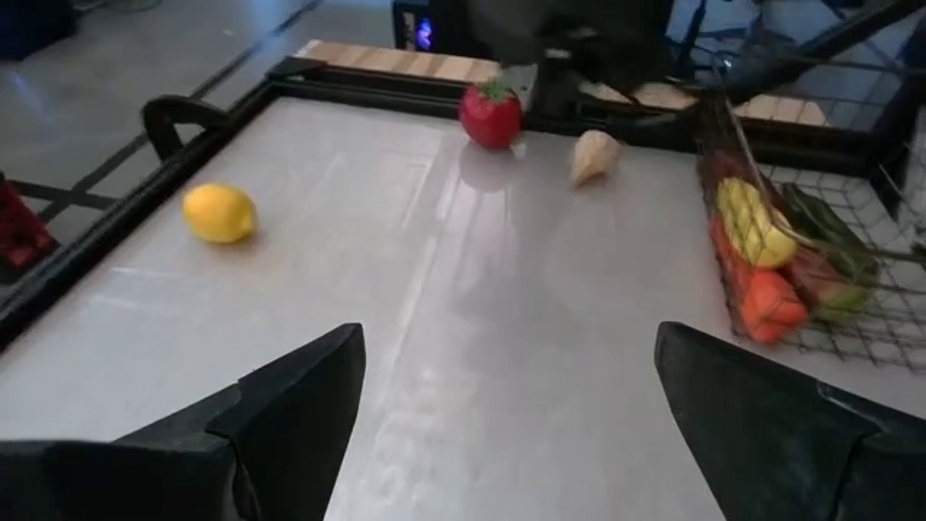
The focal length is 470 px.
Query: how wide the lemon at (220,214) is in m? Tell me briefly.
Result: Approximately 0.058 m.
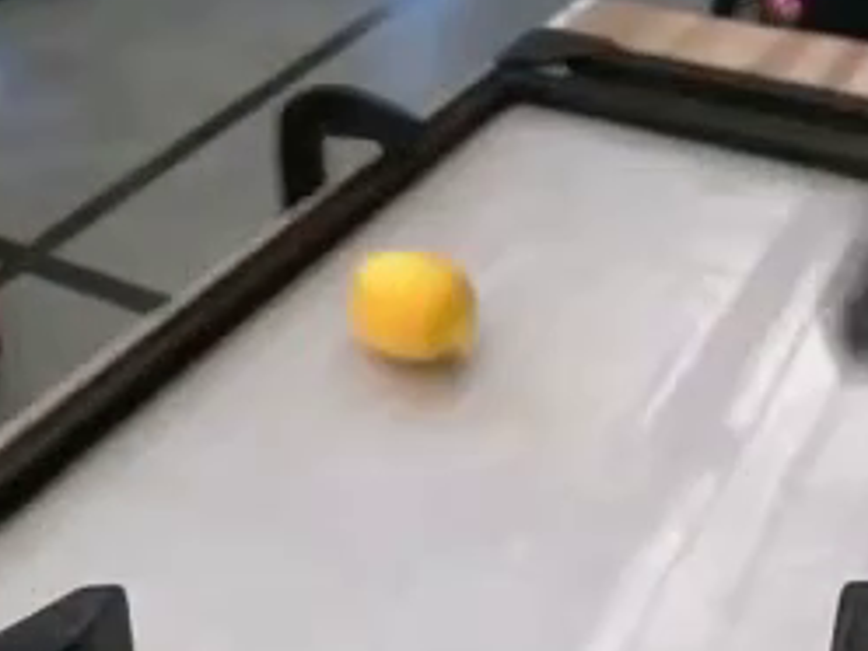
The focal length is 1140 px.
Query: how wide the yellow lemon at (411,292) is in m? Tell me briefly.
Result: Approximately 0.058 m.
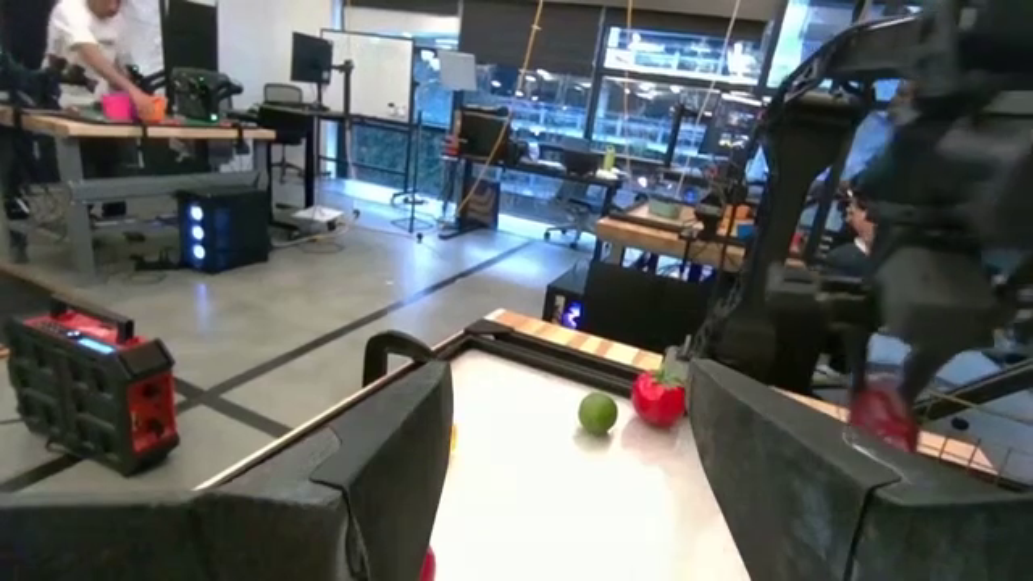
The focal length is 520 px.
Query: how wide the lime at (598,412) is in m? Tell me briefly.
Result: Approximately 0.046 m.
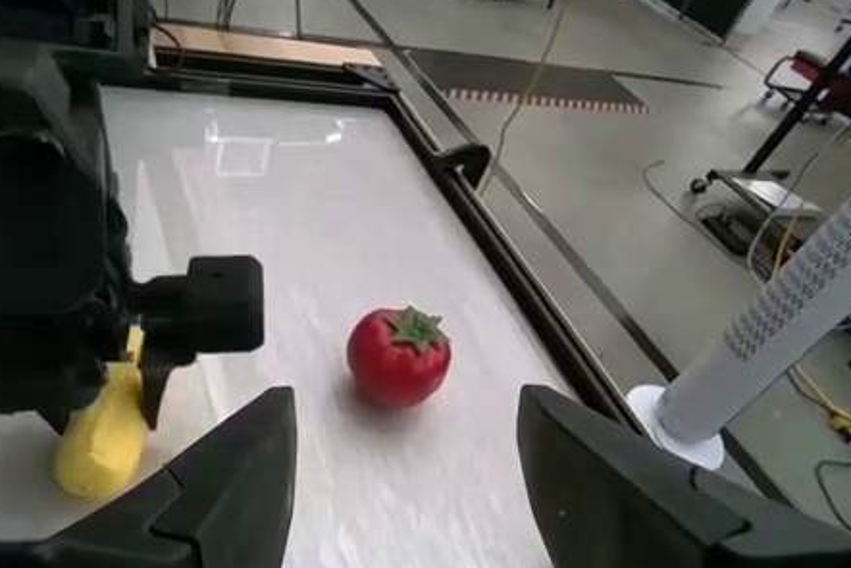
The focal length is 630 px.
Query: how wide the tomato at (399,353) is in m? Tell me briefly.
Result: Approximately 0.068 m.
